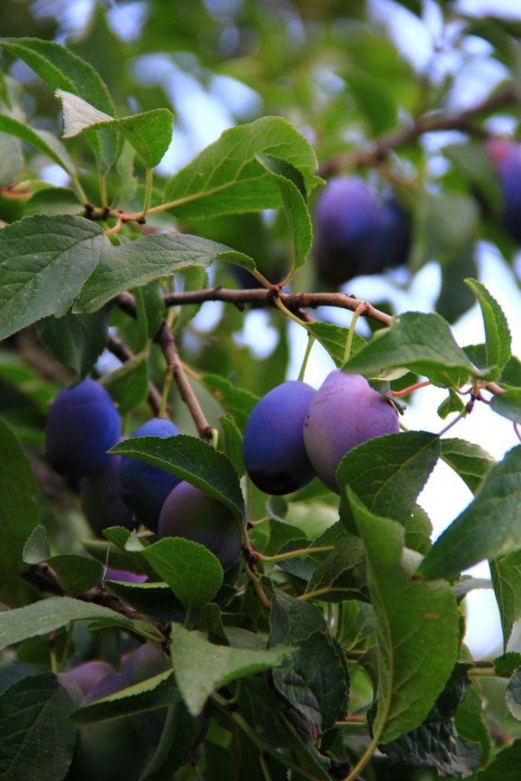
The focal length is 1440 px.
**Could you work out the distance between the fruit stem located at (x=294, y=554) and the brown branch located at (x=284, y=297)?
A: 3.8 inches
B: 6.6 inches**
A

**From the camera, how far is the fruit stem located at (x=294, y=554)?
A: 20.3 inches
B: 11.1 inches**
A

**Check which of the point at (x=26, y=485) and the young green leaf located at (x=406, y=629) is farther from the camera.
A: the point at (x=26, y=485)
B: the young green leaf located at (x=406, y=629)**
A

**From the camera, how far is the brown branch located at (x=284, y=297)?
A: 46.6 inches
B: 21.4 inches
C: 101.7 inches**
B

